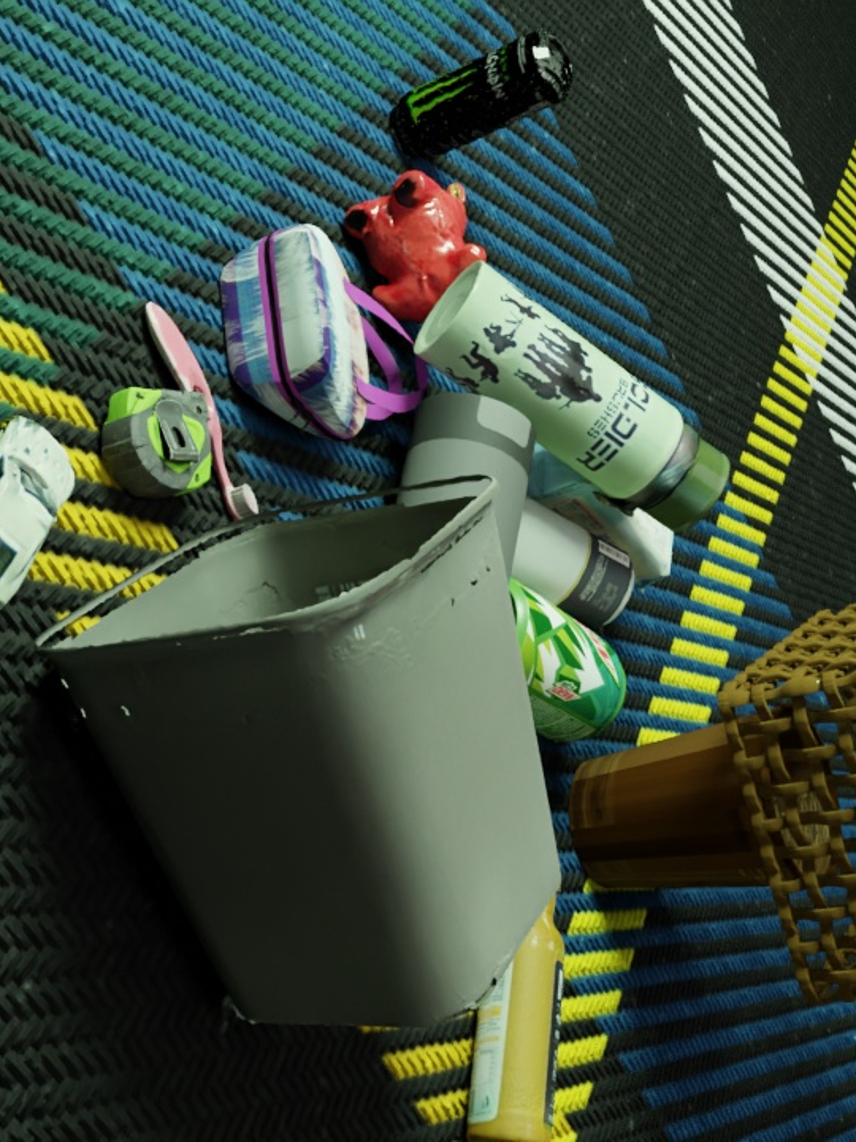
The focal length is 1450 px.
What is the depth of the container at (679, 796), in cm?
108.4
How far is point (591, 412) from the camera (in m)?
0.952
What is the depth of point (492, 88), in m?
1.044
